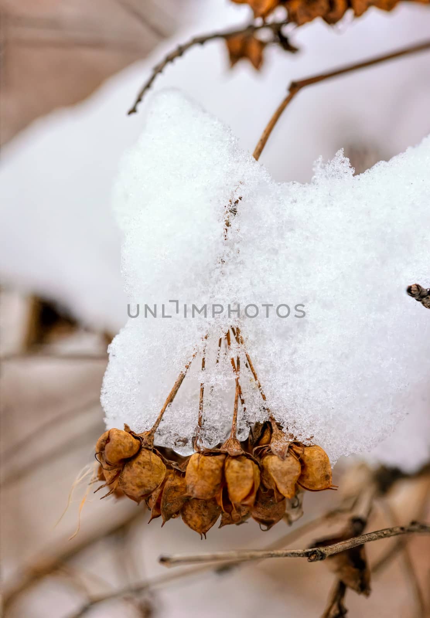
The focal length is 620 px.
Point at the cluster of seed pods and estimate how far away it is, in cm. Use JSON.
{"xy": [215, 476], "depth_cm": 9.9}
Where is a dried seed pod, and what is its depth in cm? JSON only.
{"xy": [173, 495], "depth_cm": 10.3}
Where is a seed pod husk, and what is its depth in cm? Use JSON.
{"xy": [142, 474], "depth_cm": 10.2}
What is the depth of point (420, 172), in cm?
10.9
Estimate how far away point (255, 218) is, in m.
0.110
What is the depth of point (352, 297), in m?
0.108
